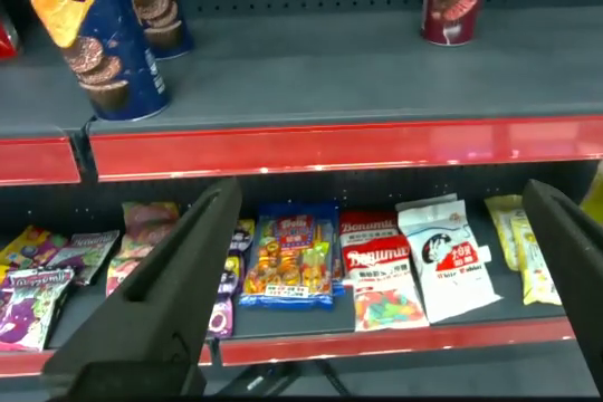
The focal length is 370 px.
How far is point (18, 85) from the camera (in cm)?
37.8
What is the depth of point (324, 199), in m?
0.79
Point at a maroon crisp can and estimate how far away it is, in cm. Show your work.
Location: (452, 35)
Opposite edges: (422, 22), (475, 22)
Size in the image = 475 - 422 = 53 px
Actual size ≈ 6.1 cm
Depth = focal length * actual size / size in the image = 370 * 6.1 / 53 = 42.6 cm
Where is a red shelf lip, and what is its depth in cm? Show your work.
Location: (375, 145)
Opposite edges: (402, 122), (404, 167)
Size in the image = sqrt((404 - 402)^2 + (167 - 122)^2) = 45 px
Actual size ≈ 4.0 cm
Depth = focal length * actual size / size in the image = 370 * 4.0 / 45 = 32.9 cm
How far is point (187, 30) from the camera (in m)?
0.42
